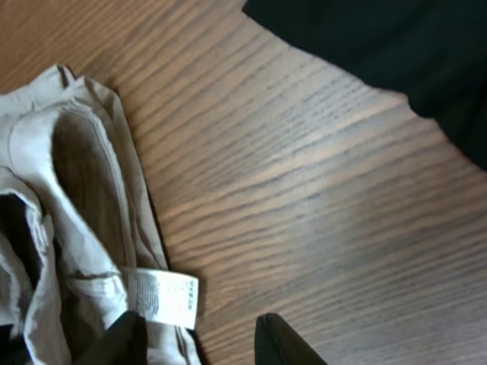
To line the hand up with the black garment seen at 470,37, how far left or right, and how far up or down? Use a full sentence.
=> In the plane at right angles to the fingers, the tool must move to align with the black garment seen at 470,37 by 127mm to the right and 57mm up.
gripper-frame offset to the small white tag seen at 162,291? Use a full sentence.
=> The fingertips will meet the small white tag seen at 162,291 after a gripper-frame move of 26mm to the left, 106mm down and 146mm forward.
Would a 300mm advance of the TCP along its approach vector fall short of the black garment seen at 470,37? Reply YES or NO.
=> NO
